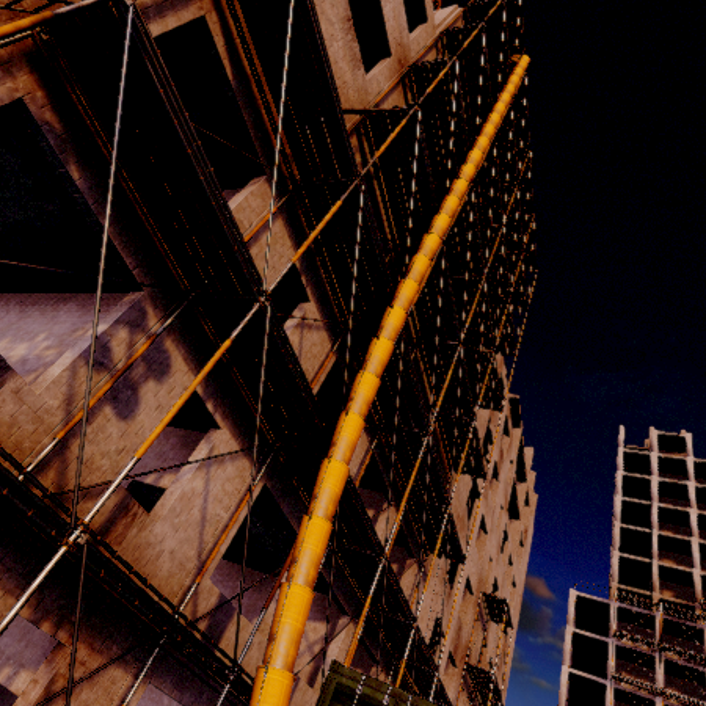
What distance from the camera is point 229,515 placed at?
9.83m

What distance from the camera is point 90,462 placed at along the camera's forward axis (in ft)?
22.9

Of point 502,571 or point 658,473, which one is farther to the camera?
point 658,473

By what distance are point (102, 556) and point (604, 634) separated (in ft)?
237

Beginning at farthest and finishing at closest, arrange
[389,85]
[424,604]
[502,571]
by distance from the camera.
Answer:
[502,571], [424,604], [389,85]

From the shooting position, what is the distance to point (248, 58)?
9.11 meters

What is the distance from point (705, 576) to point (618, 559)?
27.8 ft

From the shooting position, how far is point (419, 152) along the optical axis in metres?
13.5

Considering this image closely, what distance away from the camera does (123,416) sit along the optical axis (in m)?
7.44

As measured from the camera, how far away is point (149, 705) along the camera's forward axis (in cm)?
1502

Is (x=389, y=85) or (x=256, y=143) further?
(x=389, y=85)

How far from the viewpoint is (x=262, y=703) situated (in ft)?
18.7

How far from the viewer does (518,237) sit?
27.4 metres

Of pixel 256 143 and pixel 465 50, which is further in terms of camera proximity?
pixel 465 50

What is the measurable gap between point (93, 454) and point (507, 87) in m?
19.6

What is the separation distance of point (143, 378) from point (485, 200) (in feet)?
61.0

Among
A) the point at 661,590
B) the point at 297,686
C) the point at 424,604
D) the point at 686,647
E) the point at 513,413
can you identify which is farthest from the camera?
the point at 661,590

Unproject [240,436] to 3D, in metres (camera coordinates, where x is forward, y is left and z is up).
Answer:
(9.98, 2.28, -1.68)

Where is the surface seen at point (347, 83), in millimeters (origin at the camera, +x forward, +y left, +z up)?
(12964, 180, 6992)

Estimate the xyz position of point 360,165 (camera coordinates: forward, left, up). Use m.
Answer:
(13.88, -0.15, 5.20)

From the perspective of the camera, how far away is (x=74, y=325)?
27.4ft

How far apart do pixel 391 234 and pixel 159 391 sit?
9.61 meters

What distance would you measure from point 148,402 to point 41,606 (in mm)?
3048
